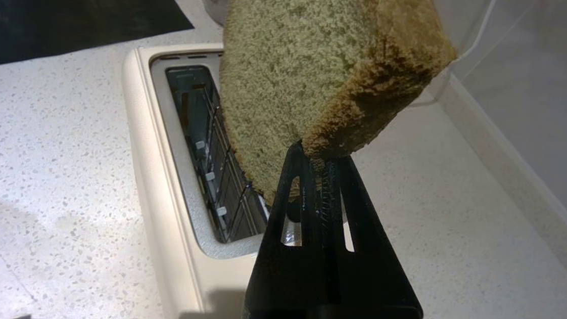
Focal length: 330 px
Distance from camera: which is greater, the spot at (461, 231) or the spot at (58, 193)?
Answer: The spot at (461, 231)
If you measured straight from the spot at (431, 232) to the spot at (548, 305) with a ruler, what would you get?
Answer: 6.5 in
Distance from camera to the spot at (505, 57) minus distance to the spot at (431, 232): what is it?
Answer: 2.5 in
